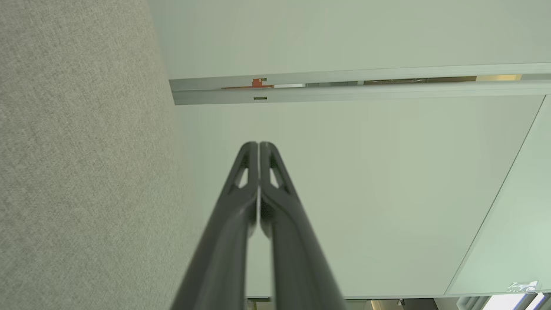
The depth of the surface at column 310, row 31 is 65.4cm.
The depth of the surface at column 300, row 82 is 73.3cm.
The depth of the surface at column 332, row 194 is 96.0cm.
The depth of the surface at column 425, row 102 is 78.3cm.
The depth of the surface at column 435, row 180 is 94.3cm.
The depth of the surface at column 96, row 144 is 21.7cm.
